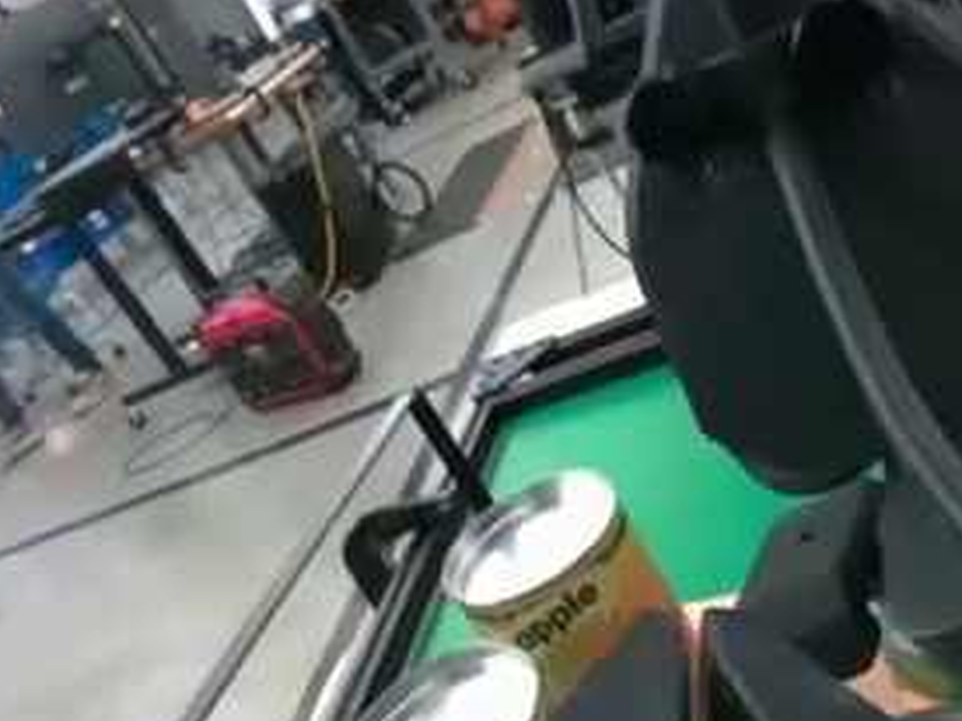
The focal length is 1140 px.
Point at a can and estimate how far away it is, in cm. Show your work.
Pixel: (550, 568)
Opposite edges: (480, 632), (631, 530)
Apparent size = √((631 − 480)² + (632 − 530)²) = 182 px
Real size ≈ 6.0 cm
Distance = focal length × real size ÷ apparent size = 1140 × 6.0 ÷ 182 = 37.6 cm
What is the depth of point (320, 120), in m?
5.081
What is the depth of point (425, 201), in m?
5.204
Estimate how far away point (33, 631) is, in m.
3.502
